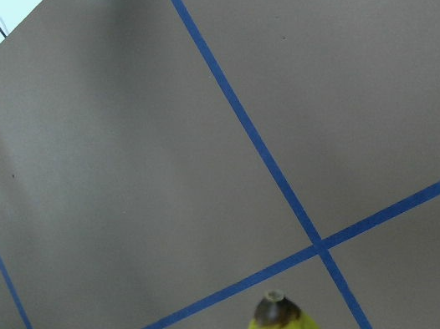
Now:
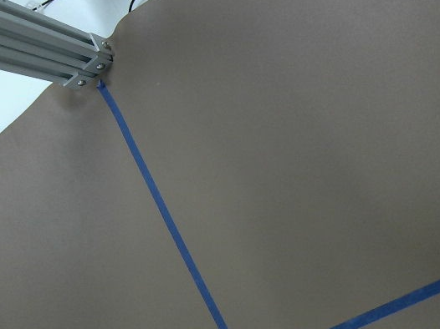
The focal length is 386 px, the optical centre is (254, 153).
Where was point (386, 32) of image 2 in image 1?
out of view
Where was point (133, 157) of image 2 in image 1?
[184, 26]
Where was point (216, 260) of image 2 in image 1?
[284, 131]
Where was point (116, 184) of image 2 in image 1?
[165, 58]
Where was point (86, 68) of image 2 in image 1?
out of view
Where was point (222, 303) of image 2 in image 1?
[292, 177]
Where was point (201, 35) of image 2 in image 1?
out of view
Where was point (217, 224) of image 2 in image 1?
[286, 90]
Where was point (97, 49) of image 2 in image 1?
out of view
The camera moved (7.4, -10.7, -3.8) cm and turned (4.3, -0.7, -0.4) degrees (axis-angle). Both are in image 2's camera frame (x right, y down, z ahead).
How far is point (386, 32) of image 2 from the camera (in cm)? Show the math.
Same point in image 1: out of view, so can't triangulate
Depth by eye ≈ 34.9 cm
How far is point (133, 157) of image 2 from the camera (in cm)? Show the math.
Same point in image 1: (184, 26)
Lens distortion: small
With the camera's turn undone = (184, 26) rotated by (-4.3, 0.7, 0.4) degrees = (191, 57)
Shift in y = 57 - 157 = -100 px
Pixels from centre = 57 - 153 = -96 px
Depth = (focal length × move down - pixels from centre × move ahead) / shift = (386 × (-10.7) - (-96) × (-3.8)) / (-100) = (-4130.2 - 364.8) / (-100) = -4495 / (-100) = 45.0 cm
